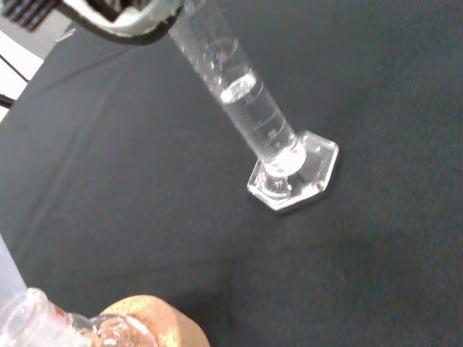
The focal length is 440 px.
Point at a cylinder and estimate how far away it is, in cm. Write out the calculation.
Pixel: (201, 34)
Opposite edges: (212, 92), (252, 67)
Apparent span = sqrt((252 - 212)**2 + (92 - 67)**2) = 47 px
Physical span ~ 2.4 cm
Depth = focal length * physical span / apparent span = 440 * 2.4 / 47 = 22.5 cm
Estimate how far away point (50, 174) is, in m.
0.467
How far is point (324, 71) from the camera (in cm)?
33.7
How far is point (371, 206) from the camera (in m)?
0.238
